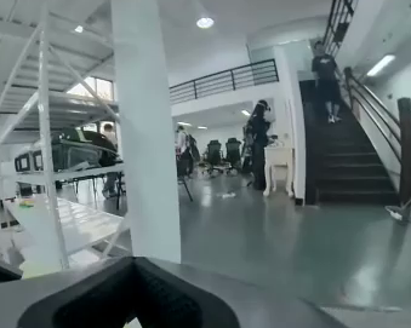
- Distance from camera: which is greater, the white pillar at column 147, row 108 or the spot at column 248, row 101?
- The more distant is the spot at column 248, row 101.
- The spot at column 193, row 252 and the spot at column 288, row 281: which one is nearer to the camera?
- That's the spot at column 288, row 281.
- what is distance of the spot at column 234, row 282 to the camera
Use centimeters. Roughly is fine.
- About 8 centimeters from the camera.
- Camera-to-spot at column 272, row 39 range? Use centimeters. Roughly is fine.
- Depth: 534 centimeters.
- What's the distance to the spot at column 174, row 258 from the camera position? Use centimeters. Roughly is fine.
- 114 centimeters or so.
